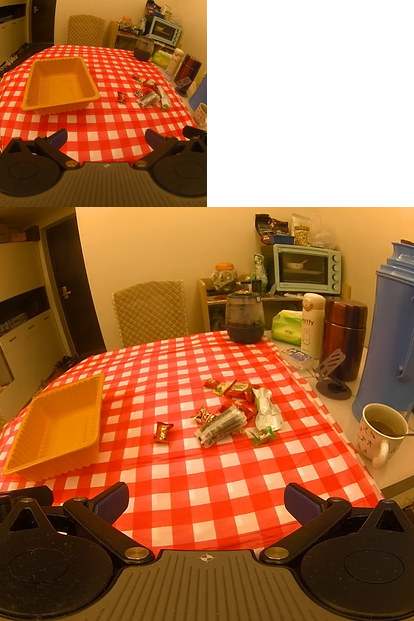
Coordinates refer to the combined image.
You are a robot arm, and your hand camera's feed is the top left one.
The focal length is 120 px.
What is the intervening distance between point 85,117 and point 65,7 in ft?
5.02

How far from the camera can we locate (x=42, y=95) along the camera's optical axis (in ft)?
1.25

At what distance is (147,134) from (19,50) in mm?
3177

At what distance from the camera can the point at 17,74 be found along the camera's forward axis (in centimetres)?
43.5

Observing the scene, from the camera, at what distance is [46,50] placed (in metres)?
0.66

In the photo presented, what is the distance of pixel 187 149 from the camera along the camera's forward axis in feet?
0.21

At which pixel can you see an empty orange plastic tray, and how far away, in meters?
[30, 89], 0.316 meters

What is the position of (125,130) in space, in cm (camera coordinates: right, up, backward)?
(6.5, -8.0, -34.2)

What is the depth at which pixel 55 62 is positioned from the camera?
460mm

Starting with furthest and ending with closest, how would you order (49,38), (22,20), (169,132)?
1. (49,38)
2. (22,20)
3. (169,132)

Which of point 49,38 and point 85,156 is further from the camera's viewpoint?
point 49,38

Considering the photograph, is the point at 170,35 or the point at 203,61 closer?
the point at 203,61

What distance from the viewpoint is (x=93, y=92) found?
0.34 m

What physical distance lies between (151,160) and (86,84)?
1.163 feet

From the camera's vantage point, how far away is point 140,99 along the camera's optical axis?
0.43 meters

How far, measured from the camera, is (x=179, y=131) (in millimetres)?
365

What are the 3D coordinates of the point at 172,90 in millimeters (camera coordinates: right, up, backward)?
(359, 65, -545)

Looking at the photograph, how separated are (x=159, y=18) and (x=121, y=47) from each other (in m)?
0.70
